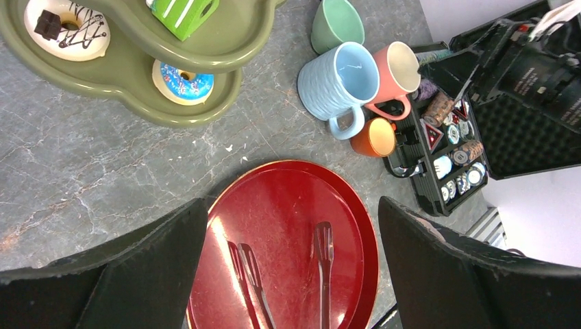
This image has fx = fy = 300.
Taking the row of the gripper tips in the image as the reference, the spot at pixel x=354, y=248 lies below it.
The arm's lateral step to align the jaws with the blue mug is 6 centimeters to the right.
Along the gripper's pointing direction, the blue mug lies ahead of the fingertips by 26 centimeters.
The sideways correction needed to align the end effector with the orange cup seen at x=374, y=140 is 13 centimeters to the right.
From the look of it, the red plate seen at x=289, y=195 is 43 centimeters from the camera.
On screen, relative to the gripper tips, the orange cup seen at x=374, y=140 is higher.
